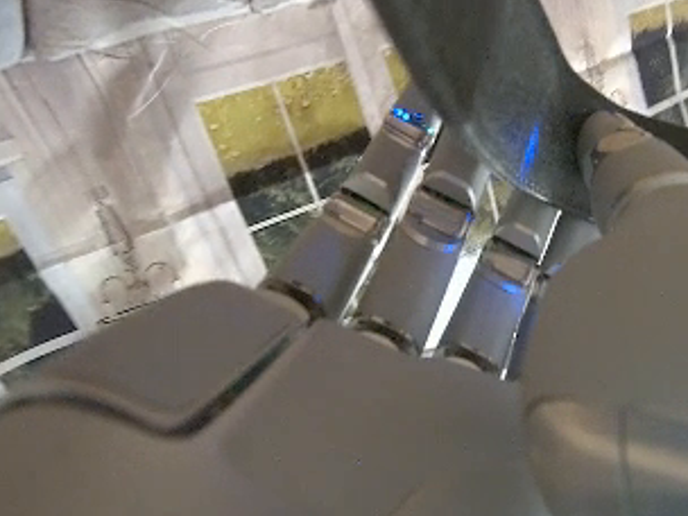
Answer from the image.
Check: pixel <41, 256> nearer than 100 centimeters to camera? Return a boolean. True
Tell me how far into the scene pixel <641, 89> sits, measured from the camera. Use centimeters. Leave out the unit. 61.2
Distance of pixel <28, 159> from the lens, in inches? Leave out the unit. 21.7
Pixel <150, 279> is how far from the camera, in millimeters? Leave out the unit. 586
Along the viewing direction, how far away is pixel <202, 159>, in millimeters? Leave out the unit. 556
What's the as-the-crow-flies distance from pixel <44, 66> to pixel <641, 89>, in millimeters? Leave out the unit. 667
